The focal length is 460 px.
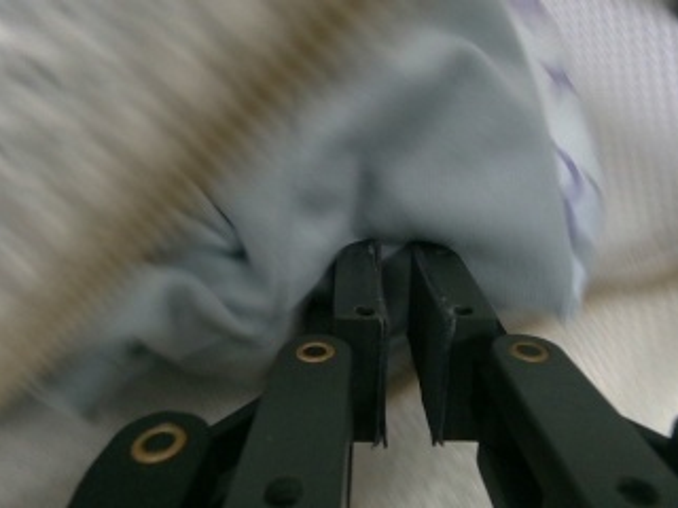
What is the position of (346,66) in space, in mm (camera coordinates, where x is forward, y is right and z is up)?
(91, 2, 37)

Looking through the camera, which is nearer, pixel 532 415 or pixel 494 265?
pixel 532 415

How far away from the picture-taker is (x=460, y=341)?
7.5 centimetres

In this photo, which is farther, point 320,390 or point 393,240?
point 393,240

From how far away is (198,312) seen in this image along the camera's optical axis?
0.09 m

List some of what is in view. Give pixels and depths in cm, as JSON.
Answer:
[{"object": "pale blue cloth", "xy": [448, 159], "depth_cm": 9.3}]

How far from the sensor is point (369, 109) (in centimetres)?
9.0

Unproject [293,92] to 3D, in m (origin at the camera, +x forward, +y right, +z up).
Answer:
(0.092, -0.009, 0.033)

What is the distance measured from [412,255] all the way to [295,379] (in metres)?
0.04

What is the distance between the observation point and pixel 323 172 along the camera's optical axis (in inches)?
3.67

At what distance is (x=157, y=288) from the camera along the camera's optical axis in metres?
0.09

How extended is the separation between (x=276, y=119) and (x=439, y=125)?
1.29 inches

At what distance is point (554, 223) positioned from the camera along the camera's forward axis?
9.6cm

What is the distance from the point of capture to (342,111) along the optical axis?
90 millimetres

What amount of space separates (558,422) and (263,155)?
6.9cm

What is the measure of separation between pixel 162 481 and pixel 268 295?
4.6 centimetres

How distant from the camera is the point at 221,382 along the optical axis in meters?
0.10
